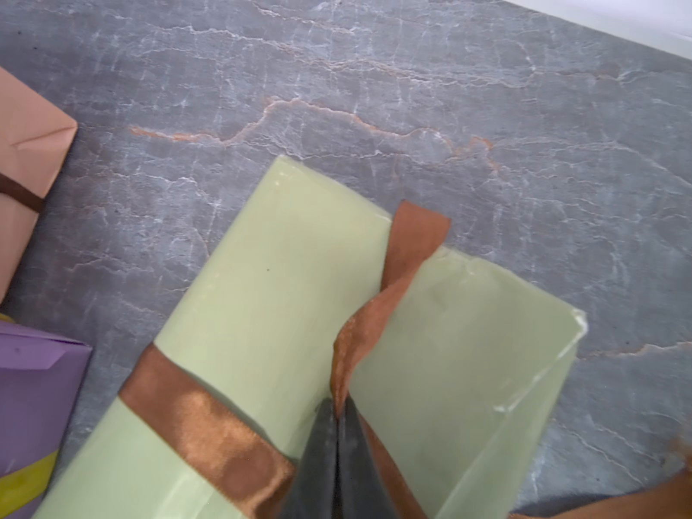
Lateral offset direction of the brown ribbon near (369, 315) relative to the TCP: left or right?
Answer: I'd say right.
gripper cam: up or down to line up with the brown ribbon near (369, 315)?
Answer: Up, in its own frame.
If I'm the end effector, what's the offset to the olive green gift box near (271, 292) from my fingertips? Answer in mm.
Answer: The fingertips need to go 24 millimeters to the left, 27 millimeters up and 28 millimeters forward.
